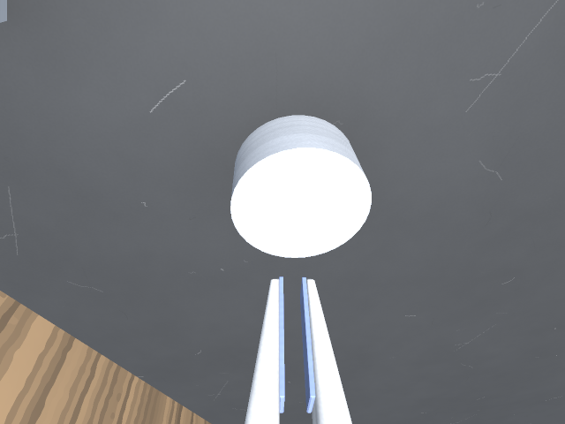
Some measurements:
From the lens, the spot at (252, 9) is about 96 mm away.
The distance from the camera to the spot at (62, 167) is 127 mm.
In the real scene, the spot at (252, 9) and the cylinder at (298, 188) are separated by 58 mm, point to point.
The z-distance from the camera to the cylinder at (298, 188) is 109 mm.
